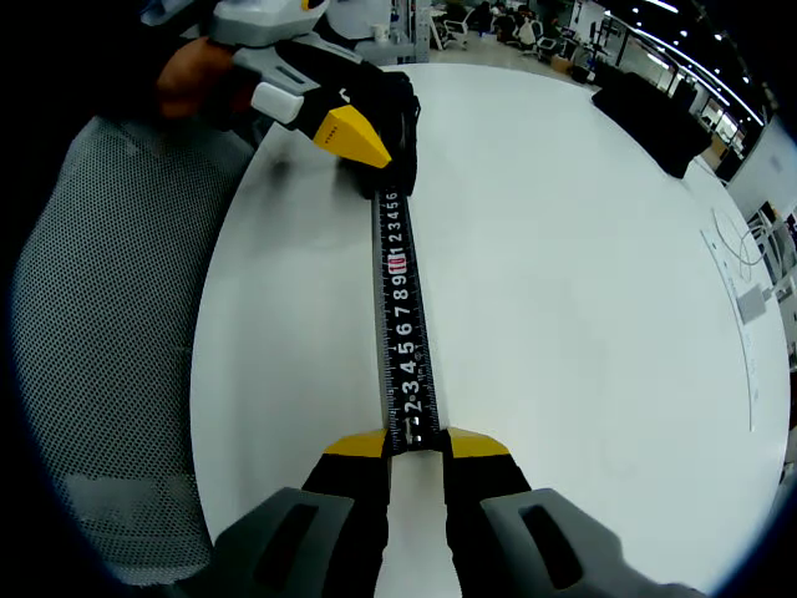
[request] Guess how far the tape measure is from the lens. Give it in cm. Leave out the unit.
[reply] 12.3
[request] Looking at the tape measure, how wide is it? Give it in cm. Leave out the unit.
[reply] 2.2
